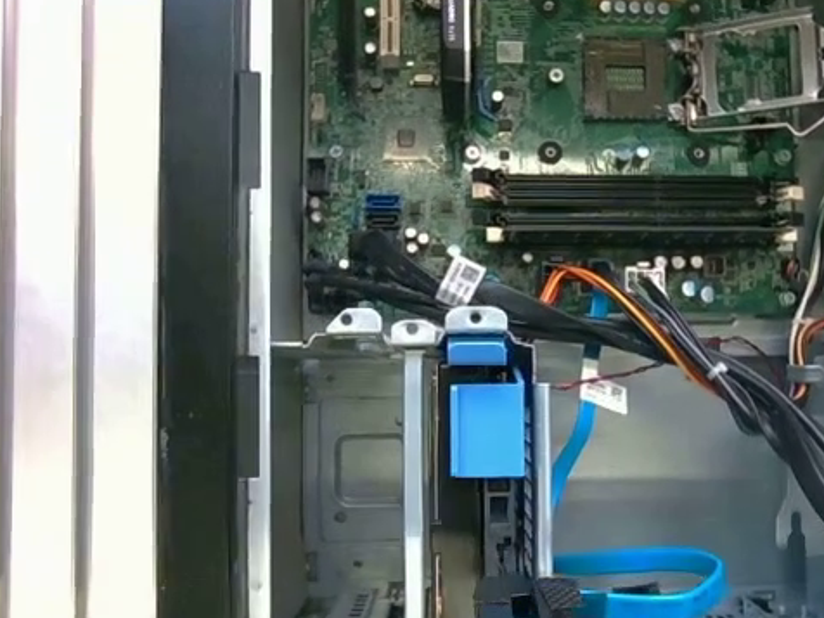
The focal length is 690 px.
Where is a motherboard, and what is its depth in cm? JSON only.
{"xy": [622, 96], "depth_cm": 34.1}
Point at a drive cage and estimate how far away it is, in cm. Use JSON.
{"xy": [354, 444], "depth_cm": 34.4}
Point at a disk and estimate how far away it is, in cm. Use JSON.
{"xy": [483, 424], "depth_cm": 19.2}
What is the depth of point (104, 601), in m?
0.338
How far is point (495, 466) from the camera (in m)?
0.192
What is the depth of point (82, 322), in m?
0.344
